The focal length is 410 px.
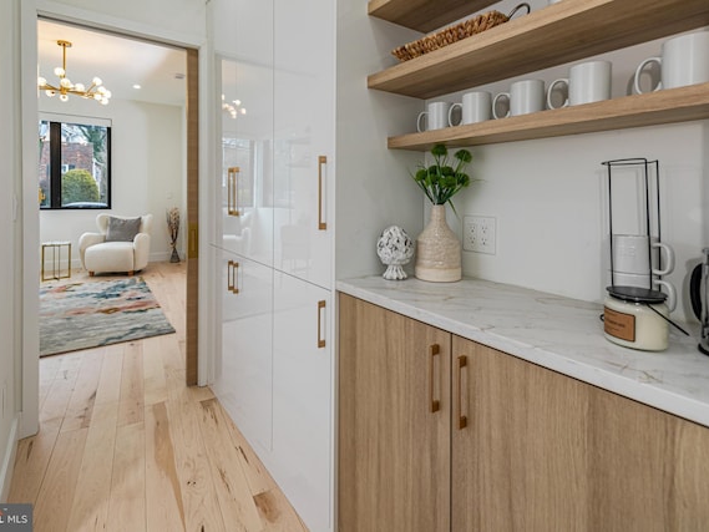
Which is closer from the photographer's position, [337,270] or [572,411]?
[572,411]

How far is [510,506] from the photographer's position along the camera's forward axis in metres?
0.85

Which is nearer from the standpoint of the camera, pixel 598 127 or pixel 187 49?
pixel 598 127

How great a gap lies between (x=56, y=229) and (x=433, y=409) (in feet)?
25.7

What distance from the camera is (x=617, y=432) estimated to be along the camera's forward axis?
26.6 inches

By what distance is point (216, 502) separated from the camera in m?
1.67

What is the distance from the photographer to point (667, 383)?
2.07ft

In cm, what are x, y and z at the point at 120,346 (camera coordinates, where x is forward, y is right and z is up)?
(343, -200, -69)

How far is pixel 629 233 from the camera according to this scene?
106cm

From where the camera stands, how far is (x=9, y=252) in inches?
75.5

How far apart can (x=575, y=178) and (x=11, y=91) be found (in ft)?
8.10

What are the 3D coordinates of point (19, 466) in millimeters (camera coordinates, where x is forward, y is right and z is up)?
(1847, -1547, -925)

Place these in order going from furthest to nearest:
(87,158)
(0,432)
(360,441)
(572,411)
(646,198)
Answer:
1. (87,158)
2. (0,432)
3. (360,441)
4. (646,198)
5. (572,411)

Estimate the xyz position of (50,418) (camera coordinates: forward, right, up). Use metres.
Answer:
(2.30, -1.74, -0.87)

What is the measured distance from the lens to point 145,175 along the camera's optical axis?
7.56m

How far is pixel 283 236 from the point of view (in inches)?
65.8

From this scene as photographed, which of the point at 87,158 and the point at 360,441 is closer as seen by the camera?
the point at 360,441

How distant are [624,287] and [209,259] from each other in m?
2.32

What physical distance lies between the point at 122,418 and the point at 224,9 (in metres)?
2.37

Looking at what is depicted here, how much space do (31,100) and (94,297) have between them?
3.55 m

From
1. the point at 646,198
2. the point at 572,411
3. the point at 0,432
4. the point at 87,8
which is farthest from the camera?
the point at 87,8

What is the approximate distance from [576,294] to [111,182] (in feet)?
26.3

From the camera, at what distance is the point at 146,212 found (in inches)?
301
